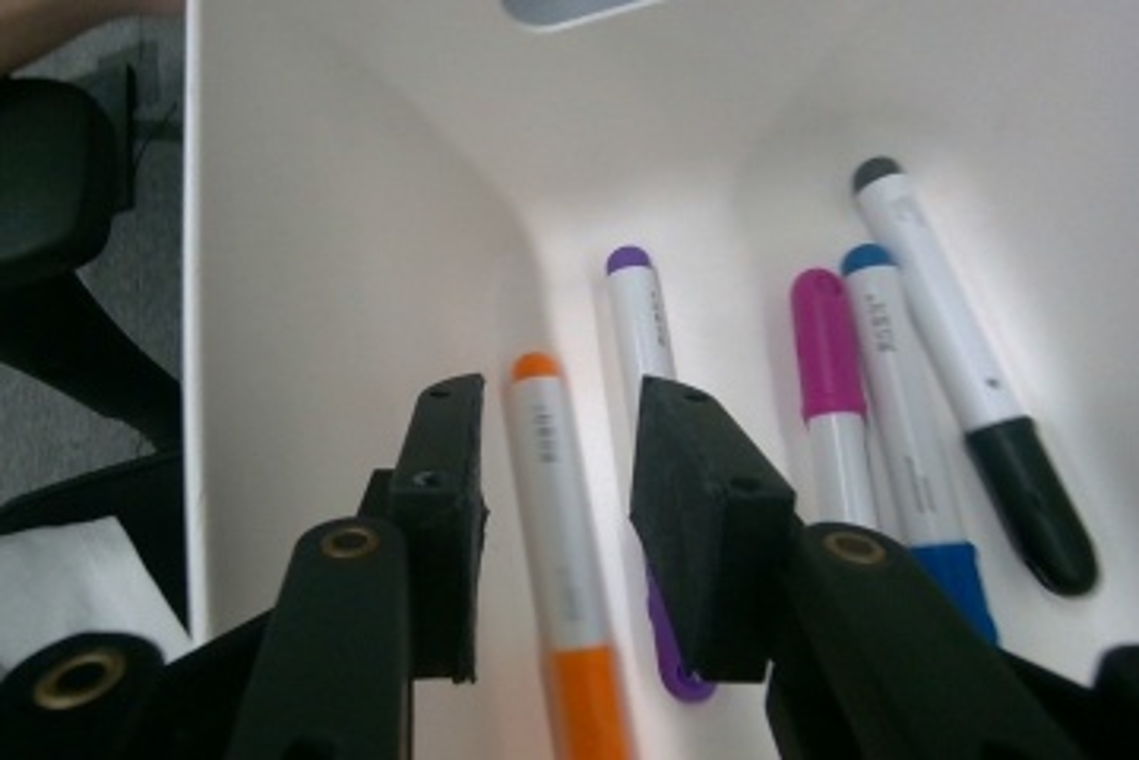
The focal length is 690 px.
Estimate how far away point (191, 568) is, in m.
0.073
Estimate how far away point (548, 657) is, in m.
0.191
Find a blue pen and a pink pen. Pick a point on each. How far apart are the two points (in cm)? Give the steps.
Blue pen: pixel (896, 381), depth ≈ 19.1 cm
Pink pen: pixel (821, 311), depth ≈ 20.0 cm
Gap across the image ≈ 2.7 cm
Depth gap = 20.0 - 19.1 = 0.9 cm
Distance = sqrt(gap across the image^2 + depth gap^2) = sqrt(2.7^2 + 0.9^2) = 2.8 cm
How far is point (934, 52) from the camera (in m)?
0.182
